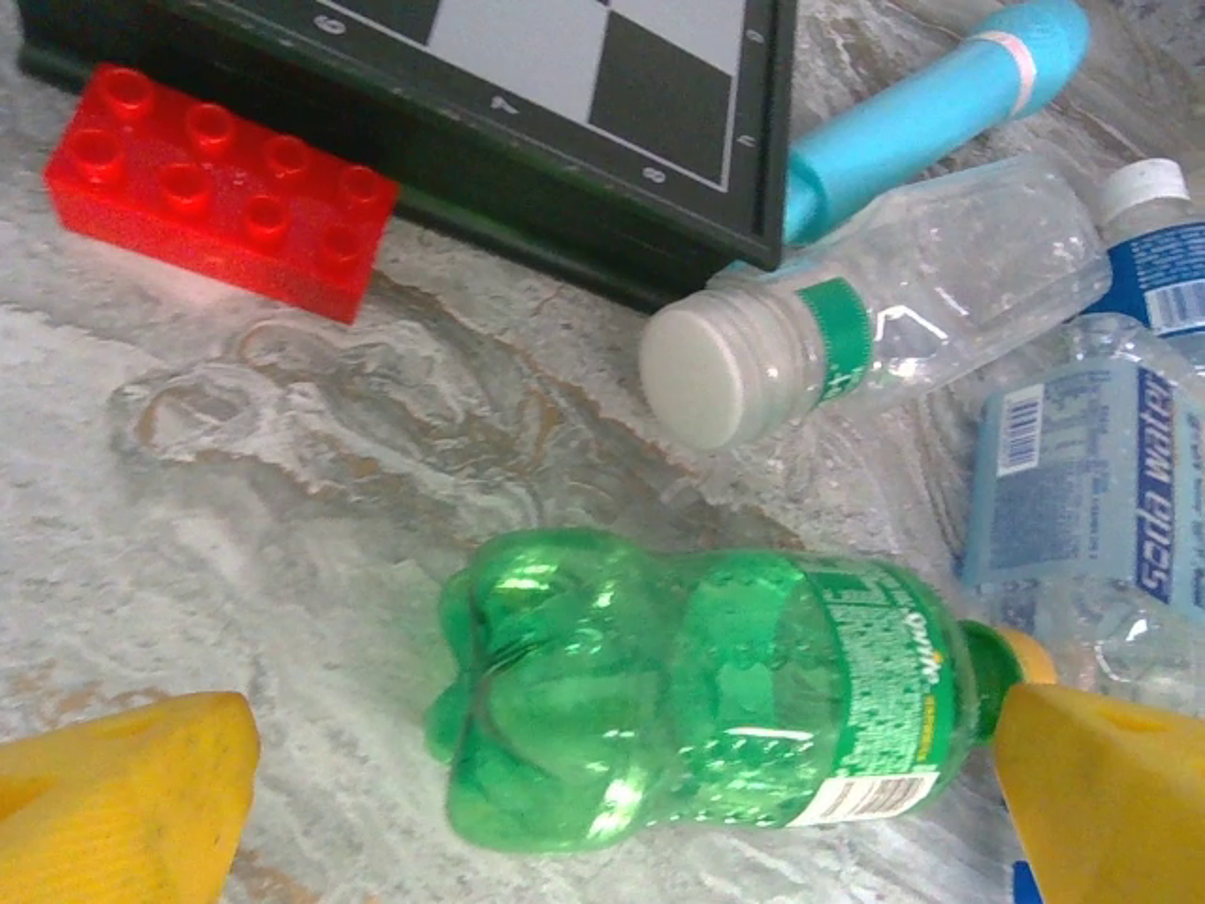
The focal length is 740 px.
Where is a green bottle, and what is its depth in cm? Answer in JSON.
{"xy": [697, 699], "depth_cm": 13.9}
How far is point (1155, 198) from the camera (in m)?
0.30
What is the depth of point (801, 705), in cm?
14.3
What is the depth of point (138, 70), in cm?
16.0
